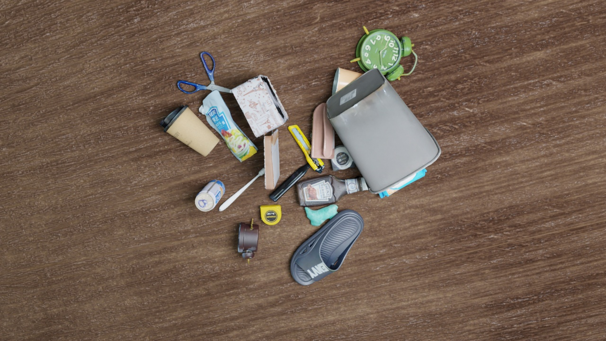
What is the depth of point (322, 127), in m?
1.093
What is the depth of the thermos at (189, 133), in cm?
114.1
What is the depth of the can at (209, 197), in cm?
114.8
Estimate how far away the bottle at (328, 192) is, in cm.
117.2
